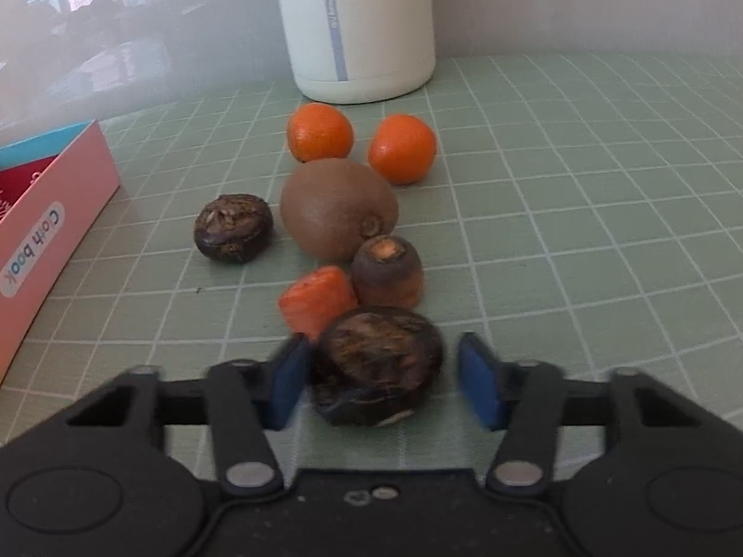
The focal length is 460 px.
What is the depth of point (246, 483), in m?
0.054
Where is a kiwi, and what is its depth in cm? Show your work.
Position in the image: (336, 203)
Edges: (292, 236), (379, 174)
Apparent span = √((379 − 292)² + (236 − 174)²) = 107 px
Real span ≈ 4.8 cm
Depth = focal length × real span ÷ apparent span = 460 × 4.8 ÷ 107 = 20.6 cm
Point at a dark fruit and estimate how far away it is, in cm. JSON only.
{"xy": [231, 231], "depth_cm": 21.4}
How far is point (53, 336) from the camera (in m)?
0.193
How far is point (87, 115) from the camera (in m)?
0.483
